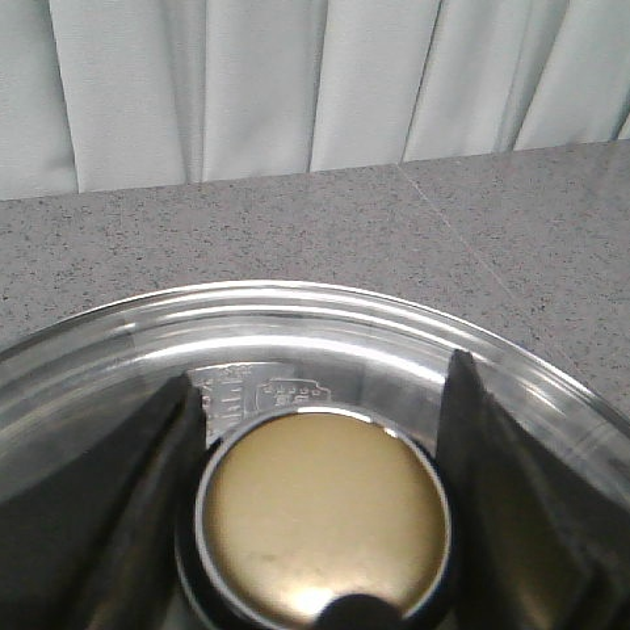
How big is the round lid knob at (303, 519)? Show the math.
True span ≈ 3.8 cm
Edge pixels: (195, 530), (446, 505)
Span in the image = sqrt((446 - 195)^2 + (530 - 505)^2) = 252 px
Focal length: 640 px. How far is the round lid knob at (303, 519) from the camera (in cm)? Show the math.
Distance = focal length * true span / span in the image = 640 * 3.8 / 252 = 9.7 cm
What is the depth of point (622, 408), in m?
0.39
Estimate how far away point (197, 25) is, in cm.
45.7
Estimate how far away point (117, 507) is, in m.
0.08
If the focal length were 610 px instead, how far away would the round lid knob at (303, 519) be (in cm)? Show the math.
Distance = focal length * true span / span in the image = 610 * 3.8 / 252 = 9.2 cm
